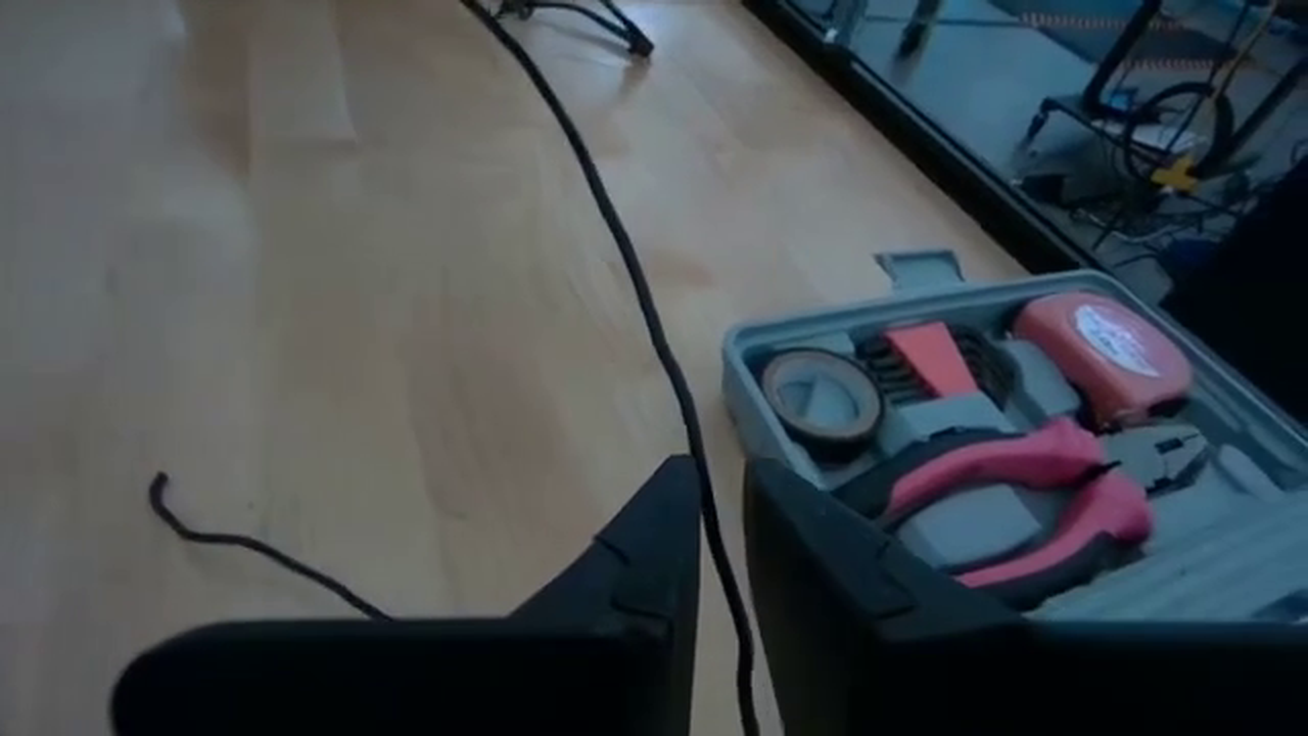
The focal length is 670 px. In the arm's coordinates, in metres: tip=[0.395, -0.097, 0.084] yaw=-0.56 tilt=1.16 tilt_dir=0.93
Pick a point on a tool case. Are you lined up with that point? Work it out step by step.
Tool case: at (1219, 565)
Going straight down, the gripper lands at: (641, 683)
Error right in the picture ≈ 0.174 m
Error up in the picture ≈ 0.037 m
Picture right, in the arm's axes = (cos(yaw), sin(yaw)) = (cos(-0.56), sin(-0.56)) = (0.847, -0.531)
Picture up, in the arm's axes = (-sin(yaw), cos(yaw)) = (0.531, 0.847)
Move = error right × picture right + error up × picture up = 0.174 × (0.847, -0.531) + 0.037 × (0.531, 0.847) = (0.167, -0.061) m
Target = tip + move = (0.395, -0.097) + (0.167, -0.061) = (0.562, -0.158) m
Length of the move = √(0.167² + (-0.061)²) = 0.178 m
Lined up (within 0.02 m)? 0.178 ≥ 0.02, so no
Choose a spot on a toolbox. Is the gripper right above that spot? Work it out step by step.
Toolbox: at (943, 371)
Going straight down, the gripper lands at: (641, 683)
Error right in the picture ≈ 0.107 m
Error up in the picture ≈ 0.110 m
Picture right, in the arm's axes = (cos(yaw), sin(yaw)) = (cos(-0.56), sin(-0.56)) = (0.847, -0.531)
Picture up, in the arm's axes = (-sin(yaw), cos(yaw)) = (0.531, 0.847)
Move = error right × picture right + error up × picture up = 0.107 × (0.847, -0.531) + 0.110 × (0.531, 0.847) = (0.149, 0.036) m
Target = tip + move = (0.395, -0.097) + (0.149, 0.036) = (0.544, -0.061) m
Length of the move = √(0.149² + 0.036²) = 0.153 m
Lined up (within 0.02 m)? 0.153 ≥ 0.02, so no
